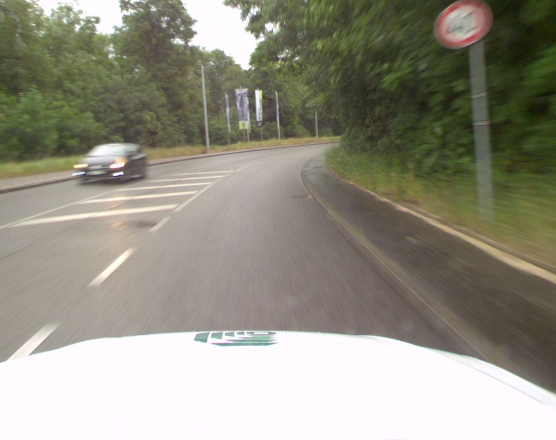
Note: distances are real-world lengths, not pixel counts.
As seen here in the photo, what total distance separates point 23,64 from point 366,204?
40.4 meters

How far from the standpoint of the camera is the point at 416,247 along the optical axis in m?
6.86

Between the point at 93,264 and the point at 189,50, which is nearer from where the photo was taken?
the point at 93,264

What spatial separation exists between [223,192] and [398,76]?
603 centimetres

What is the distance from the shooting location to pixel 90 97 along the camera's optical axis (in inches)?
1489

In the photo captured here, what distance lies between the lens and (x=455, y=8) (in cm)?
680

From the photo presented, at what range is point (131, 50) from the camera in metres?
46.8

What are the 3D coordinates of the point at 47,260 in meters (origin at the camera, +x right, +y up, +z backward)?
(-3.01, -0.51, -6.41)

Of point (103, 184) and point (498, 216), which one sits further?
point (103, 184)

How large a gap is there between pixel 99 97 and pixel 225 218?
3126 cm

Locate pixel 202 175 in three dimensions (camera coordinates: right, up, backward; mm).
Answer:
(-3300, 1910, -21287)

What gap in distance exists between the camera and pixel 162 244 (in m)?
7.37

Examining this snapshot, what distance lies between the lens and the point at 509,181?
8393 millimetres

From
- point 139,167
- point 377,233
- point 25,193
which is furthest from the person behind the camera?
point 139,167

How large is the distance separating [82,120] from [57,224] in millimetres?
26969

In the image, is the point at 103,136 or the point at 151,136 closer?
the point at 103,136

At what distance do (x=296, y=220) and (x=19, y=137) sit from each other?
2492 centimetres

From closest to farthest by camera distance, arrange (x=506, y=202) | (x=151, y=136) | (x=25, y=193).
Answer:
(x=506, y=202)
(x=25, y=193)
(x=151, y=136)

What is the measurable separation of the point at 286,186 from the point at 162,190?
13.3 ft

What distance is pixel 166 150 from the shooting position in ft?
136

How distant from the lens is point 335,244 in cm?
752

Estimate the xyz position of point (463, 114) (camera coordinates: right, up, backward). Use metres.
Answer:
(3.90, 2.26, -10.99)

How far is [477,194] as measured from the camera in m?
7.73
